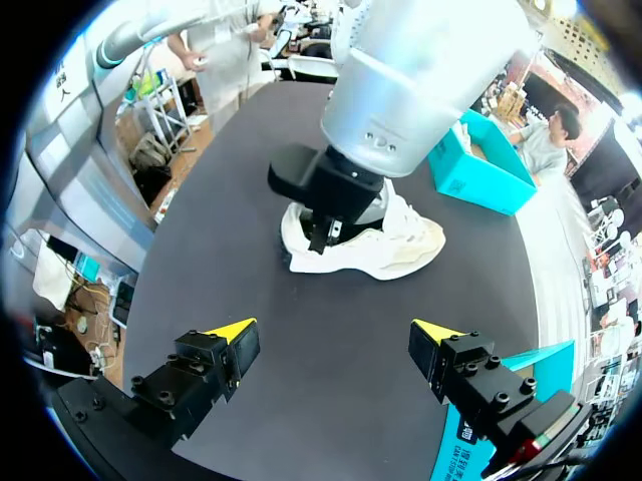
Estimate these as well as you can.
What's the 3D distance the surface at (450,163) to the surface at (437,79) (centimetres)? Straight line: 40.4cm.
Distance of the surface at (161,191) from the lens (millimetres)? I'd say 1286mm.
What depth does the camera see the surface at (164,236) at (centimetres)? The depth is 34.8cm.
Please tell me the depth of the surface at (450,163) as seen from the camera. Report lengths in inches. 16.3in.
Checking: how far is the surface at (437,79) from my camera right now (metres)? Maybe 0.084m.
